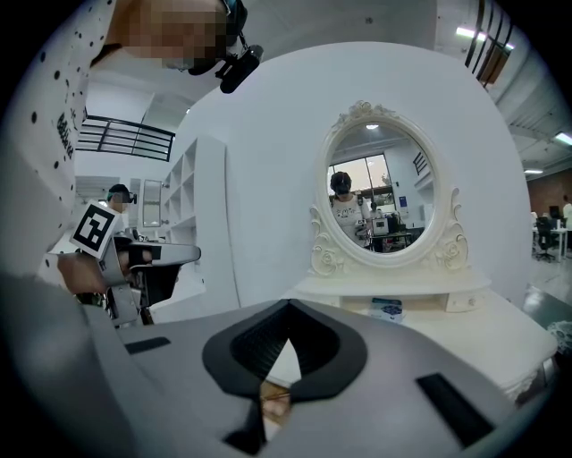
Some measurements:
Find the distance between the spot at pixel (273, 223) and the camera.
76.5 cm.
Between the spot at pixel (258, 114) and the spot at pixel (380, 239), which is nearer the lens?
The spot at pixel (380, 239).
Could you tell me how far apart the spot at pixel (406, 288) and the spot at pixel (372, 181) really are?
42.8 cm.
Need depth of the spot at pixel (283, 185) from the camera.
71.1 cm.
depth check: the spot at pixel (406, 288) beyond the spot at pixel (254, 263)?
No.
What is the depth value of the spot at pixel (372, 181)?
49.1 cm.
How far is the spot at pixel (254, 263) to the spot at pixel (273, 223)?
30.8 cm.
